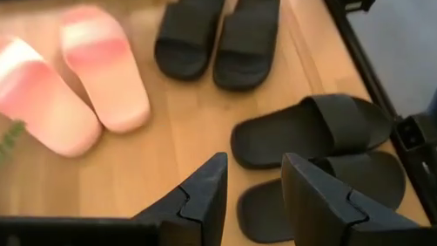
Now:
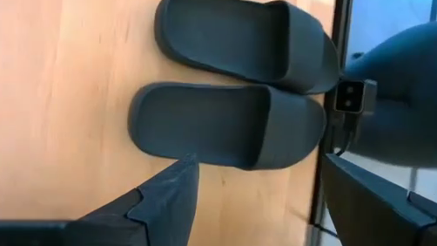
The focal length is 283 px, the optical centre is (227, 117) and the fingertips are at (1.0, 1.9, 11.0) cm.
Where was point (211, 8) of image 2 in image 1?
[263, 124]
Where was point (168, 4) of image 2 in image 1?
[235, 136]
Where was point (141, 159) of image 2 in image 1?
out of view
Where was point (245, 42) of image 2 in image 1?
[297, 135]
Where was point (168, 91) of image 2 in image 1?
[259, 190]
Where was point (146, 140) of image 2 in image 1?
[257, 232]
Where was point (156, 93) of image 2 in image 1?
[250, 196]
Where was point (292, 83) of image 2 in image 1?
[345, 147]
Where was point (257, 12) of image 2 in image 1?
[297, 111]
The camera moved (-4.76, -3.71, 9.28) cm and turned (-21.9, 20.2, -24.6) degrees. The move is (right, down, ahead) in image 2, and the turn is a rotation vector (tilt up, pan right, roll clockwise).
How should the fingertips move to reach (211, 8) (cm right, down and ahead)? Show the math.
In image 1: (263, 124)
Lens distortion: small
Corrected for the turn = (263, 124) rotated by (21.9, -20.2, 24.6) degrees = (181, 6)
Disparity in x = 181 - 211 = -30 px
Pixels from centre = 181 - 227 = -46 px
Depth = (focal length · move right - pixels from centre · move ahead) / disparity = (283 · (-4.76) - (-46) · 9.28) / (-30) = (-1347.08 - (-426.88)) / (-30) = -920.2 / (-30) = 30.7 cm
Right of the camera = (x - centre x) · depth / focal length = (211 - 227) · 30.7 / 283 = -1.7 cm
Down from the camera = (y - centre y) · depth / focal length = (8 - 117) · 30.7 / 283 = -11.8 cm
From the fingertips = (right, down, depth) - fingertips = (-1.7, -11.8, 30.7) - (1.0, 1.9, 11.0) = (-2.7, -13.7, 19.7) cm
Between the fingers? no
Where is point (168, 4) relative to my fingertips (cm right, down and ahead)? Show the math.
In image 1: (235, 136)
Lens distortion: small
Corrected for the turn = (235, 136) rotated by (21.9, -20.2, 24.6) degrees = (147, 4)
Disparity in x = 147 - 168 = -21 px
Pixels from centre = 147 - 227 = -80 px
Depth = (focal length · move right - pixels from centre · move ahead) / disparity = (283 · (-4.76) - (-80) · 9.28) / (-21) = (-1347.08 - (-742.4)) / (-21) = -604.68 / (-21) = 28.8 cm
Right of the camera = (x - centre x) · depth / focal length = (168 - 227) · 28.8 / 283 = -6.0 cm
Down from the camera = (y - centre y) · depth / focal length = (4 - 117) · 28.8 / 283 = -11.5 cm
From the fingertips = (right, down, depth) - fingertips = (-6.0, -11.5, 28.8) - (1.0, 1.9, 11.0) = (-7.0, -13.4, 17.8) cm
Between the fingers? no
